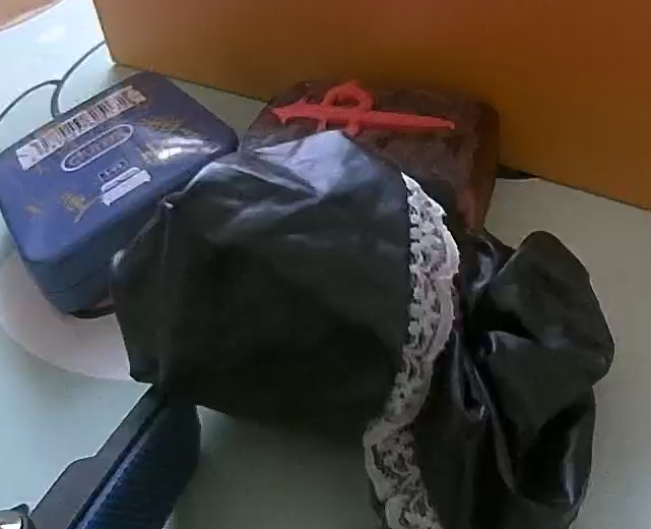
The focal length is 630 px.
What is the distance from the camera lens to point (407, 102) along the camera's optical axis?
0.146 m

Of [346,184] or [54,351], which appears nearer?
[346,184]

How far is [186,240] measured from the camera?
0.297 ft

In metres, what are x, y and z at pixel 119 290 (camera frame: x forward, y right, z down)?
(0.104, -0.036, 0.005)

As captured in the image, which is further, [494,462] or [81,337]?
[81,337]

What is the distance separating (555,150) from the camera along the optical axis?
0.485ft

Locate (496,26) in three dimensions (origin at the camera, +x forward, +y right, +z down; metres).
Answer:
(0.133, 0.038, -0.054)

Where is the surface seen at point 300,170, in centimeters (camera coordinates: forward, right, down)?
(9.3, -0.4, -1.4)

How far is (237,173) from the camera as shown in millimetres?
92

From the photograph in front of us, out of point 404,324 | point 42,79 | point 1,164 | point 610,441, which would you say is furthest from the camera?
point 42,79

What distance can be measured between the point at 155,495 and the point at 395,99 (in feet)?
0.338

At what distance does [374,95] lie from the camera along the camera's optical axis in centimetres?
15.0

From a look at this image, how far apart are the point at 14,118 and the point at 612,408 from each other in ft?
0.774

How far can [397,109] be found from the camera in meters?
0.143

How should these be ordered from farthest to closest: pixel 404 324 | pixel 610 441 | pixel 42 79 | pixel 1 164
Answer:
pixel 42 79
pixel 1 164
pixel 610 441
pixel 404 324

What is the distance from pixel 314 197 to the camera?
0.287 ft

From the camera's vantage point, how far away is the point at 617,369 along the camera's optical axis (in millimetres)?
116

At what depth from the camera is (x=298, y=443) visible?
11.9 cm

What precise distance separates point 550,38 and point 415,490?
9.9 centimetres

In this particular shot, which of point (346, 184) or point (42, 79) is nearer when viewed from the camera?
point (346, 184)

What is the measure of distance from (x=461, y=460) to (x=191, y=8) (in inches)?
6.43

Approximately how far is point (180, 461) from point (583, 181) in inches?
4.56

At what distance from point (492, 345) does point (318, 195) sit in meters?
0.033
